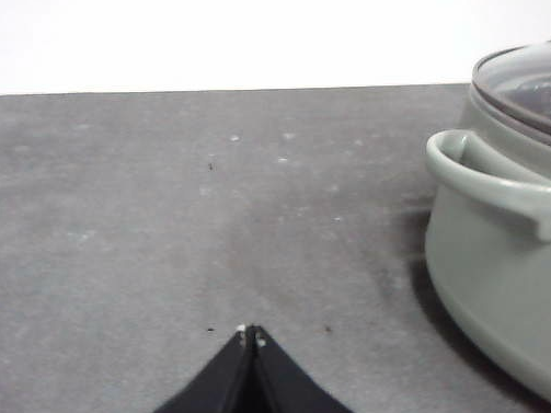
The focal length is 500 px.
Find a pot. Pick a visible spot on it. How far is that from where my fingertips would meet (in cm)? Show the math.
Where the fingertips would meet: pixel (251, 343), depth ≈ 13.3 cm
Pot: pixel (517, 264), depth ≈ 22.9 cm
Ahead = object depth - fingertip depth = 22.9 - 13.3 = 9.6 cm
Right of the fingertips ≈ 12.2 cm
Down from the fingertips ≈ -1.7 cm
Distance = sqrt(ahead^2 + right^2 + down^2) = sqrt(9.6^2 + 12.2^2 + (-1.7)^2) = 15.6 cm
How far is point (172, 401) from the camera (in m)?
0.091
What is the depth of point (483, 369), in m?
0.281
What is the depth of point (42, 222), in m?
0.415
